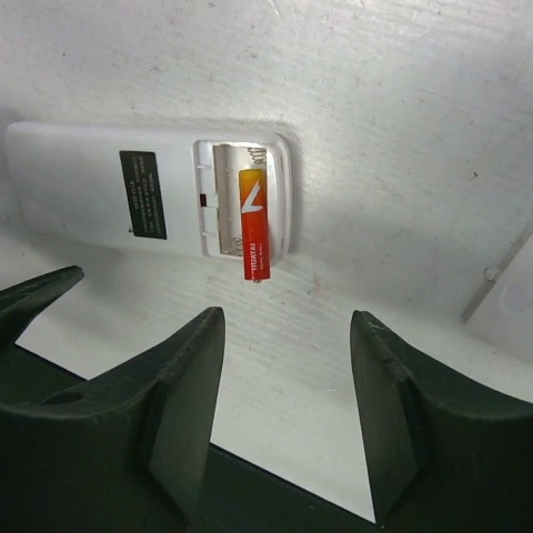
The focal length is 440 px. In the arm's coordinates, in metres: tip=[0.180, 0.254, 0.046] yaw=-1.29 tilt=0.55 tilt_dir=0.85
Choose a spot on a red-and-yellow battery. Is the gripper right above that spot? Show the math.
Red-and-yellow battery: at (253, 180)
Spot straight below the gripper: (319, 269)
Offset right in the picture ≈ -0.023 m
Offset up in the picture ≈ 0.040 m
Picture right, in the arm's axes = (cos(yaw), sin(yaw)) = (cos(-1.29), sin(-1.29)) = (0.277, -0.961)
Picture up, in the arm's axes = (-sin(yaw), cos(yaw)) = (0.961, 0.277)
Move = offset right × picture right + offset up × picture up = -0.023 × (0.277, -0.961) + 0.040 × (0.961, 0.277) = (0.032, 0.033) m
New position = tip + move = (0.180, 0.254) + (0.032, 0.033) = (0.212, 0.287) m
Distance to move = √(0.032² + 0.033²) = 0.046 m
Lined up (within 0.02 m)? 0.046 ≥ 0.02, so no
